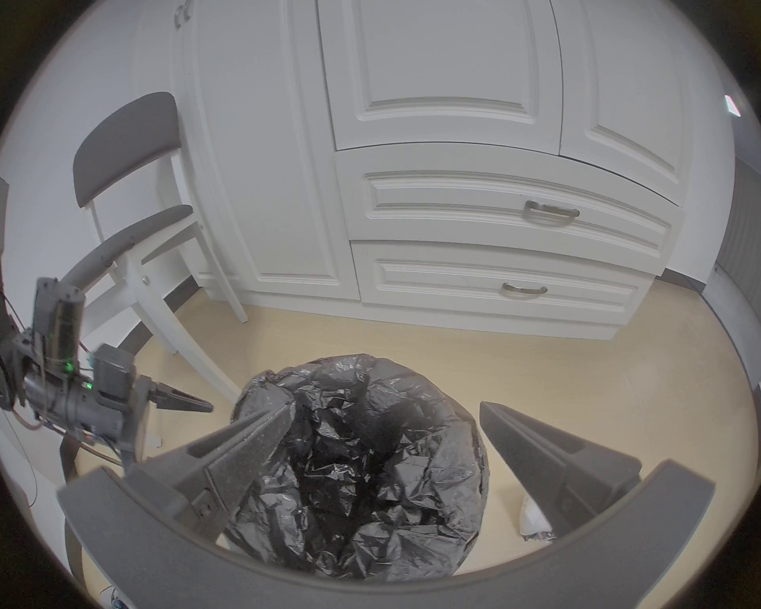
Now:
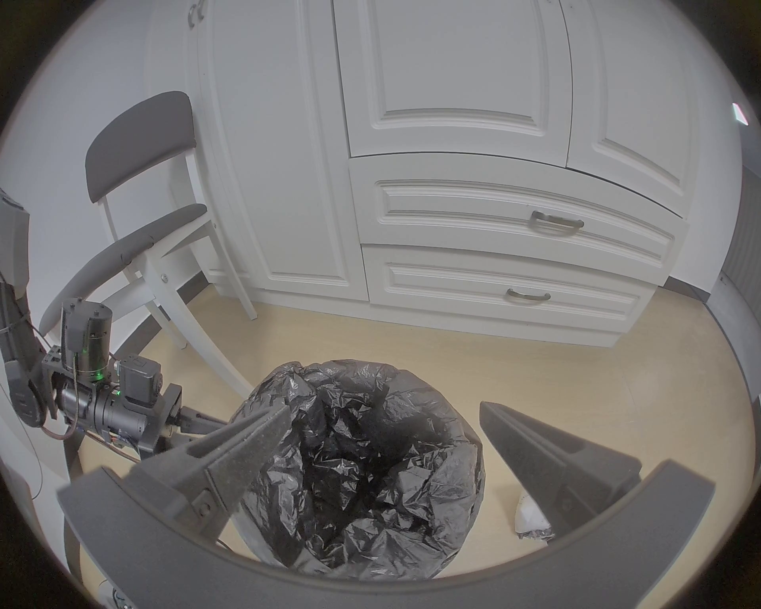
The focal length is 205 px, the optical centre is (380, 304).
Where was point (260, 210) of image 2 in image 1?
[246, 210]
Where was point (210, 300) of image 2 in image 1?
[201, 305]
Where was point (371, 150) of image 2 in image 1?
[358, 143]
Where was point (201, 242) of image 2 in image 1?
[189, 245]
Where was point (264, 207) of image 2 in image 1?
[250, 206]
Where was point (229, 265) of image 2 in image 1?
[217, 268]
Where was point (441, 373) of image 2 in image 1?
[437, 372]
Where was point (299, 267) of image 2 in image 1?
[287, 267]
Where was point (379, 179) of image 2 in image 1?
[367, 172]
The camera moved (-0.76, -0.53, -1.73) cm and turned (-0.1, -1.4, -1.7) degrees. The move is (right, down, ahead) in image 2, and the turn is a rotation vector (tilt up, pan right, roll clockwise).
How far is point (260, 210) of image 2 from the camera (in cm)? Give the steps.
Same point in image 1: (246, 210)
Lens distortion: too large to triangulate
Depth by eye ≈ 47.2 cm
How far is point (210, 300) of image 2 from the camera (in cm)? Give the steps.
Same point in image 1: (201, 305)
Lens distortion: too large to triangulate
Depth by eye ≈ 83.0 cm
